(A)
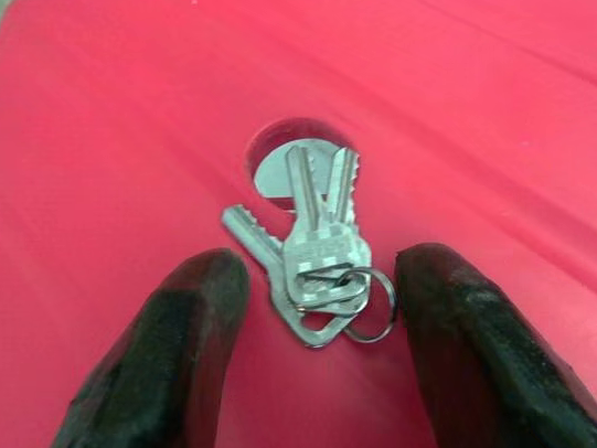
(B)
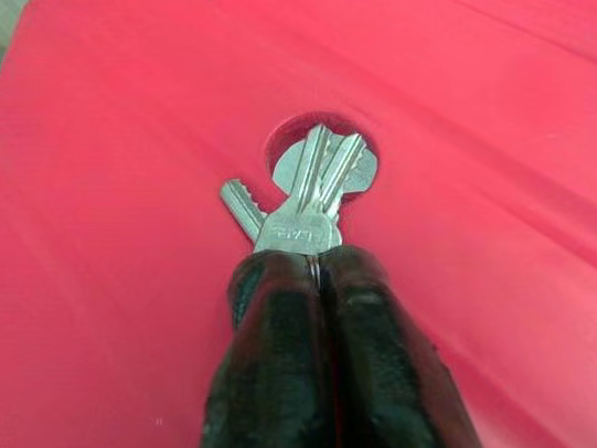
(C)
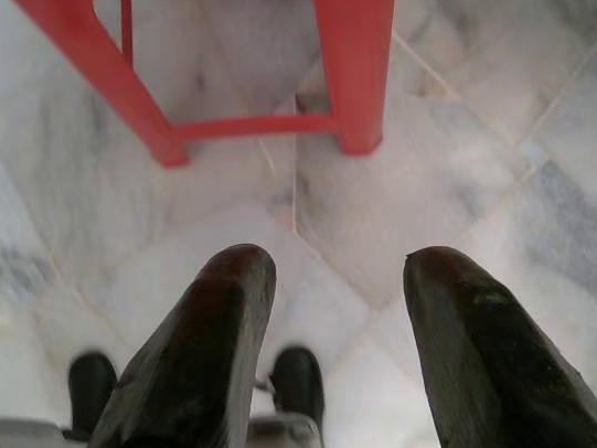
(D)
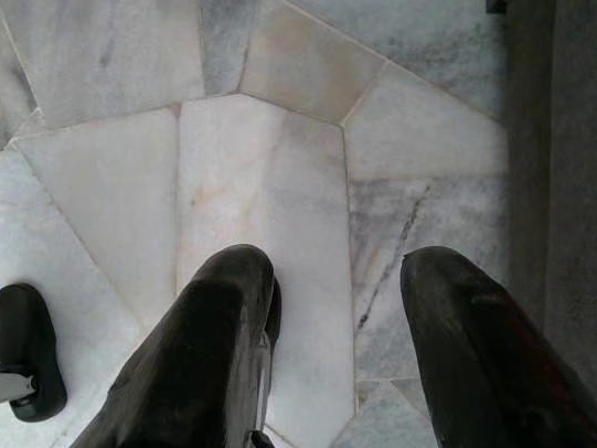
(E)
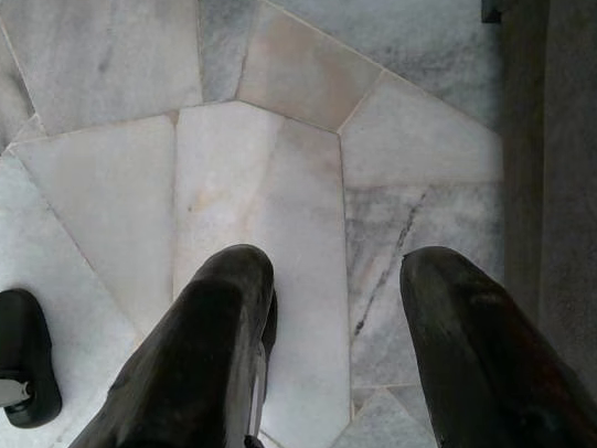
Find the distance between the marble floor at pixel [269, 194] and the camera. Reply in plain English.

Along the camera's viewing axis, the marble floor at pixel [269, 194] is 64.7 centimeters out.

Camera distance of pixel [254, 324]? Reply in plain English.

Pixel [254, 324] appears at a camera distance of 8.0 centimeters.

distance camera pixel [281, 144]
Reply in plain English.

The distance from the camera to pixel [281, 144] comes out to 64.9 centimeters.

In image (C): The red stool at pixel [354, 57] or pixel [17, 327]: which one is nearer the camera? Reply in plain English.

Of the red stool at pixel [354, 57] and pixel [17, 327], the shallower in depth is the red stool at pixel [354, 57].

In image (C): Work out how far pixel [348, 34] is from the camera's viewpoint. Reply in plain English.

The camera depth at pixel [348, 34] is 34.4 centimeters.

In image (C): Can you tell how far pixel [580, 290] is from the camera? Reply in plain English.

The camera is separated from pixel [580, 290] by 61.9 centimeters.

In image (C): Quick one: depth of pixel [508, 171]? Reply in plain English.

The camera depth at pixel [508, 171] is 63.9 centimeters.

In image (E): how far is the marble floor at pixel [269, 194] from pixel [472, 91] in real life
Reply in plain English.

In the real scene, pixel [472, 91] and the marble floor at pixel [269, 194] are separated by 33.2 centimeters, point to point.

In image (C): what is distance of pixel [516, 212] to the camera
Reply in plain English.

In camera coordinates, pixel [516, 212] has a depth of 63.3 centimeters.

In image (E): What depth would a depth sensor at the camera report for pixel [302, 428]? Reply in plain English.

Pixel [302, 428] has a depth from the camera of 63.8 centimeters.

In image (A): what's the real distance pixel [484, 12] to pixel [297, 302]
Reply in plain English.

As the crow flies, pixel [484, 12] to pixel [297, 302] is 10.2 centimeters.

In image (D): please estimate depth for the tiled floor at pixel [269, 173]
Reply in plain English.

The estimated depth of the tiled floor at pixel [269, 173] from the camera is 64.5 centimeters.

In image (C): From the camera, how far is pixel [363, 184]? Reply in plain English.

The distance from the camera to pixel [363, 184] comes out to 64.4 centimeters.

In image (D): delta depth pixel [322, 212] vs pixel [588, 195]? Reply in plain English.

Relative to the camera, pixel [322, 212] is deeper than pixel [588, 195] by 29.7 centimeters.

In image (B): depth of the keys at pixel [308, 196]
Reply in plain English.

The camera depth at the keys at pixel [308, 196] is 11.6 centimeters.

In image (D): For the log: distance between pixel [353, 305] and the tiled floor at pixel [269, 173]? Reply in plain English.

Measured in 3D, the distance from pixel [353, 305] to the tiled floor at pixel [269, 173] is 22.5 centimeters.

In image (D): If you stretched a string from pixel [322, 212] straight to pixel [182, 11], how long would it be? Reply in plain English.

Pixel [322, 212] and pixel [182, 11] are 35.4 centimeters apart.

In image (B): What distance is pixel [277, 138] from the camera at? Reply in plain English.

The distance from the camera to pixel [277, 138] comes out to 12.7 centimeters.

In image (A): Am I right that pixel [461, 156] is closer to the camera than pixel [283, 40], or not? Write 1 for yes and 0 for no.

1

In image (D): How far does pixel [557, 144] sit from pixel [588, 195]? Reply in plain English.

Measured in 3D, the distance from pixel [588, 195] to pixel [557, 144] is 6.1 centimeters.

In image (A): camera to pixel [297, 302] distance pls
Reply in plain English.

Pixel [297, 302] is at a depth of 10.1 centimeters.

